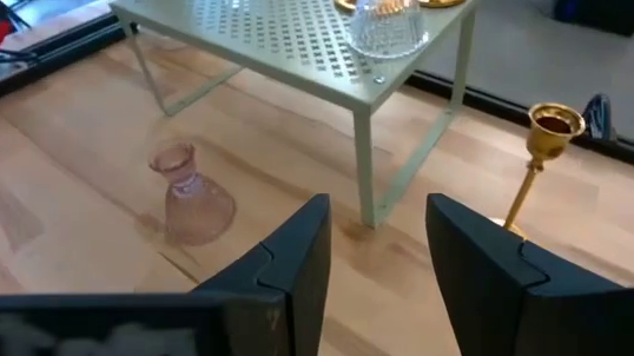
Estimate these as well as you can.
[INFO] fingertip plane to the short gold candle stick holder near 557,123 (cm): 14.2
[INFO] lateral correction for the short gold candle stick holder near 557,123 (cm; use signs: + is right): 12.4
